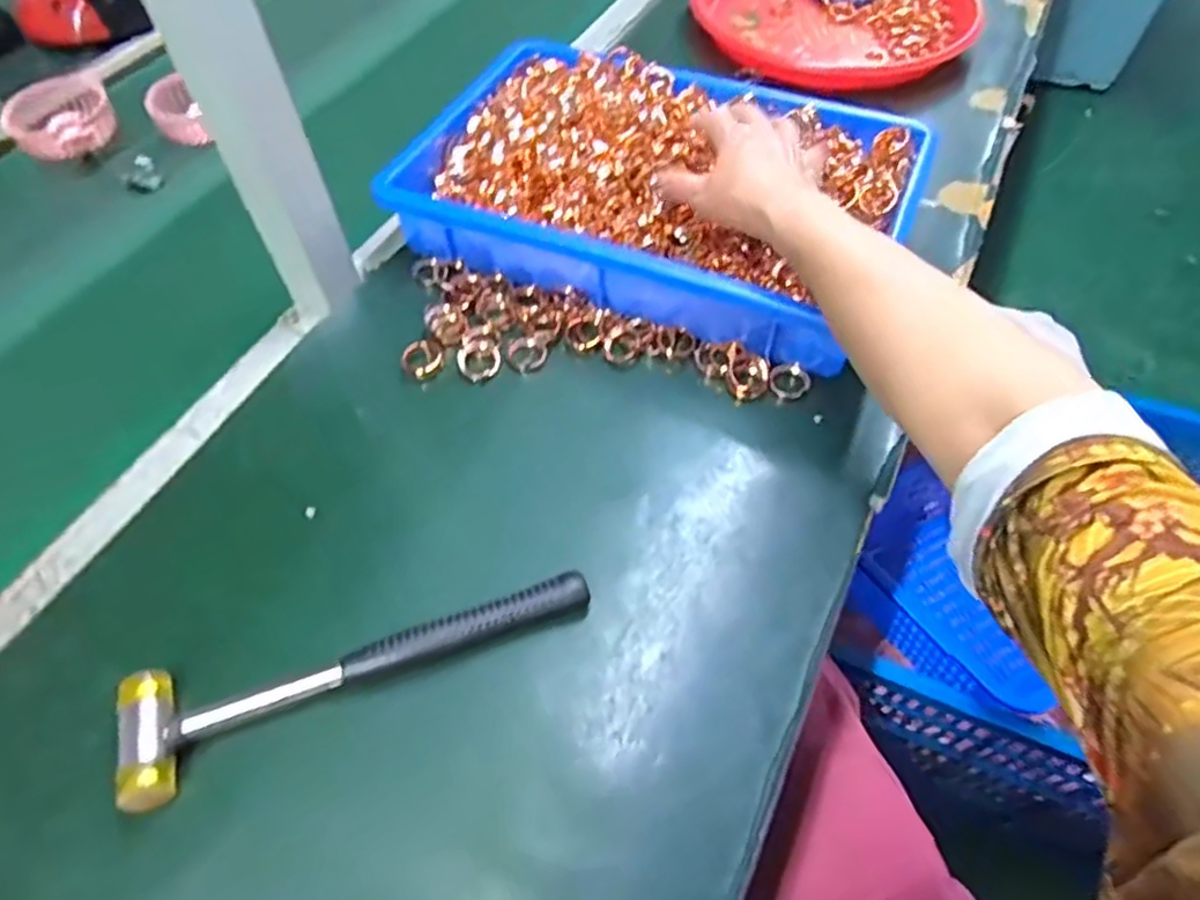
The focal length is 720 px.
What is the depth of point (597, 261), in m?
0.525
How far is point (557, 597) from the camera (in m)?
0.368
